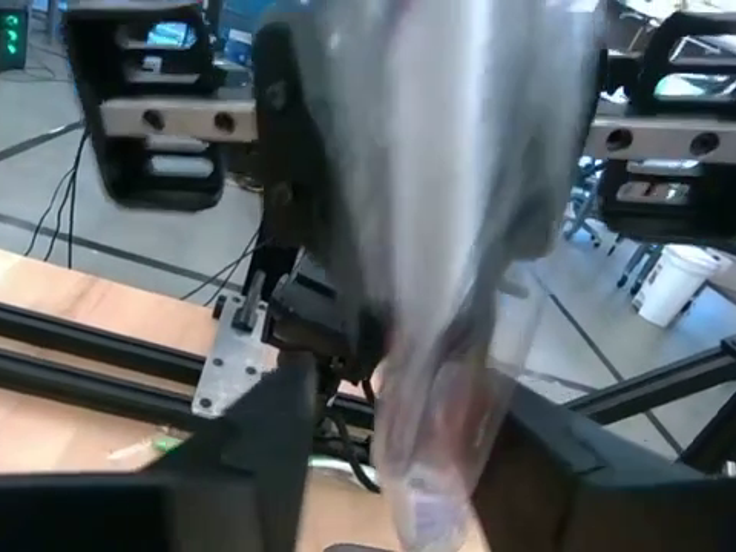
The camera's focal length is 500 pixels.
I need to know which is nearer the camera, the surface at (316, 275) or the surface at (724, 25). surface at (724, 25)
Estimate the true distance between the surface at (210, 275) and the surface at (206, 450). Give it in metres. 2.26
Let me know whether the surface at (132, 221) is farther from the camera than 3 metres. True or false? False
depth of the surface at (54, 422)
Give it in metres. 0.34
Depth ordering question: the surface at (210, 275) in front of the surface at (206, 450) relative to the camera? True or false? False
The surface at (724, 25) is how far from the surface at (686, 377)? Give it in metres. 0.35
